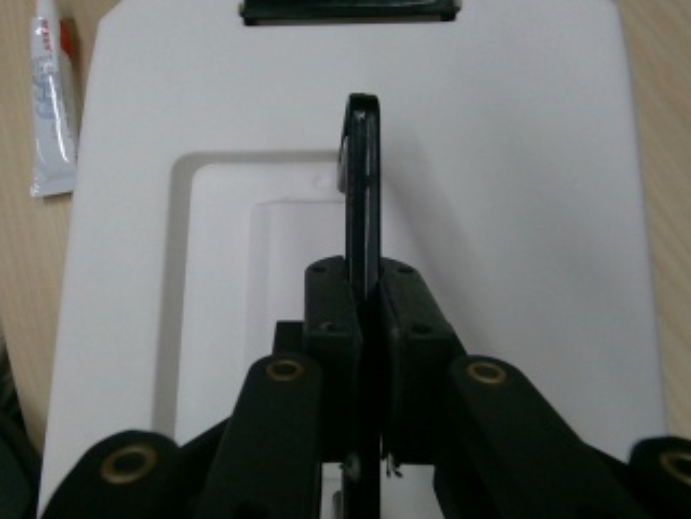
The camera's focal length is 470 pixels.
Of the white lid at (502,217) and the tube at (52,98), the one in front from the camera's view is the white lid.
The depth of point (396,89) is 14.0 centimetres.
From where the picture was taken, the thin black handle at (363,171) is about 9.1 centimetres away.
